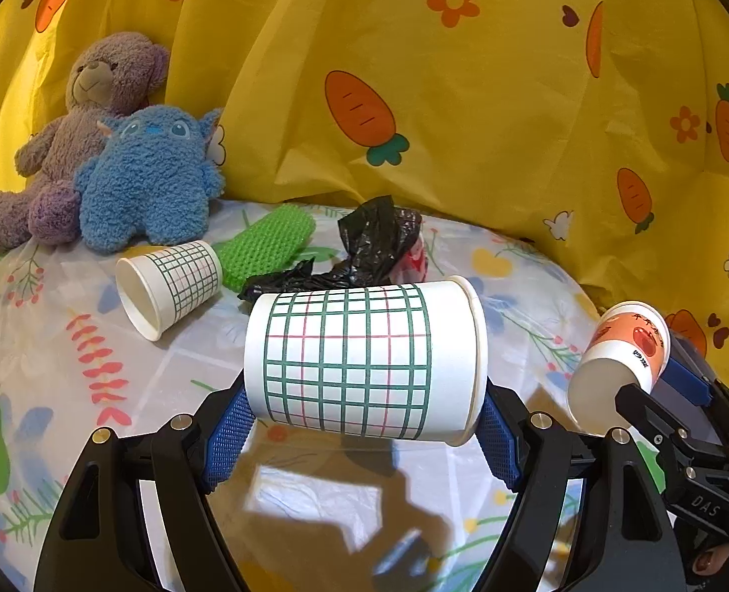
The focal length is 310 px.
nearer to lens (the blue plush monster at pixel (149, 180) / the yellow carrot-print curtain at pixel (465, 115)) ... The blue plush monster.
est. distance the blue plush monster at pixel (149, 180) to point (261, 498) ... 31.7 centimetres.
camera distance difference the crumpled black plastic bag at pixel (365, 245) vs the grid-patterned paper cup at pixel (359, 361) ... 16.2 centimetres.
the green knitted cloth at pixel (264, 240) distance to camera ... 28.4 centimetres.
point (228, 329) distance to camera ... 23.1 centimetres.
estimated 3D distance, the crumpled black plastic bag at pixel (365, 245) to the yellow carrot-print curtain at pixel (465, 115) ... 26.3 centimetres.
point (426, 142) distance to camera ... 40.2 centimetres.
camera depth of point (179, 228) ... 28.2 centimetres.
